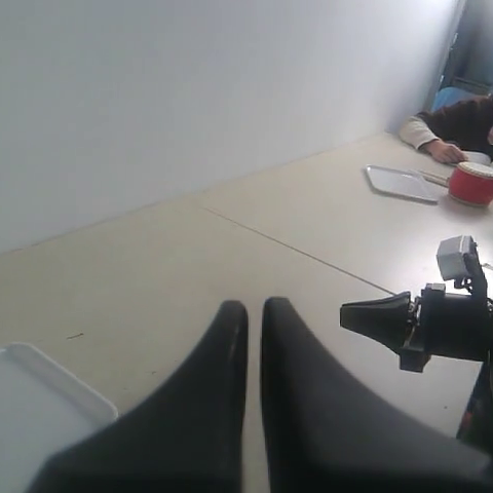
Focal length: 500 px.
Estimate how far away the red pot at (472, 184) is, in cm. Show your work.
Physical size ≈ 11.8 cm
Opposite edges: (469, 204), (479, 163)
Size in the image = √((479 − 469)² + (204 − 163)²) = 42 px
Distance from the camera = focal length × physical size / size in the image = 500 × 11.8 / 42 = 140.5 cm
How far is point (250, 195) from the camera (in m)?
1.21
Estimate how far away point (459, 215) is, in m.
1.32
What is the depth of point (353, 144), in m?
1.74
